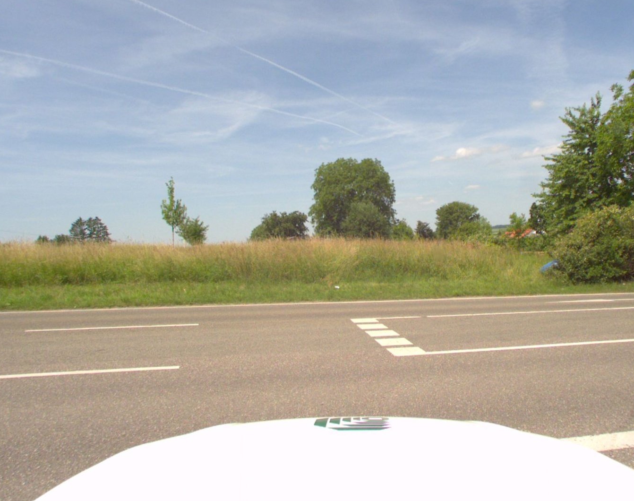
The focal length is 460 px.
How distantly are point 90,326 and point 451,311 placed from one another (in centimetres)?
721

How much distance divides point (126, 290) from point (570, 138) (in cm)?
2406

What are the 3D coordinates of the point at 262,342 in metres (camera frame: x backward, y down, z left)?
(-7.06, 1.37, 0.81)

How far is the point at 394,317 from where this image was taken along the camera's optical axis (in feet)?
29.5

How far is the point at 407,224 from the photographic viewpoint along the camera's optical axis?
221 ft

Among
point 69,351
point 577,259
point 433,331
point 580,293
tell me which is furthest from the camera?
point 577,259

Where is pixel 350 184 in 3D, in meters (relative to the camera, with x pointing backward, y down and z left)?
(-73.54, -10.61, -5.69)

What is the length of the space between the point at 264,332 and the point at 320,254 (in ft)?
27.2

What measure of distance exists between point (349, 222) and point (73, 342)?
58.6 metres

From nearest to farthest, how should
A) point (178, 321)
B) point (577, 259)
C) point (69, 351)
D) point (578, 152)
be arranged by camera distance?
point (69, 351) < point (178, 321) < point (577, 259) < point (578, 152)

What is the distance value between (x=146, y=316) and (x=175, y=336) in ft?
8.90

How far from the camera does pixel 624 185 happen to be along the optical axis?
74.5 ft

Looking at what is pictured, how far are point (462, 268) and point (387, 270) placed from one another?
2944 mm

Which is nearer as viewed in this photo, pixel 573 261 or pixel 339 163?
pixel 573 261

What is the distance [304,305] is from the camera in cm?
1155

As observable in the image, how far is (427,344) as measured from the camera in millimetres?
6747

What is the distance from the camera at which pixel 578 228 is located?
1525 cm

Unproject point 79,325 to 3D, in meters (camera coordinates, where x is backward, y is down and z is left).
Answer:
(-8.80, 1.36, 4.36)

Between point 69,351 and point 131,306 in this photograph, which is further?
point 131,306

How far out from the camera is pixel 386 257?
637 inches

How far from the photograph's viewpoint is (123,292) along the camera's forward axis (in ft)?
41.9

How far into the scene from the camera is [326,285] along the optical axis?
14.1 m

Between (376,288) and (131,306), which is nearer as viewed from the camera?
(131,306)
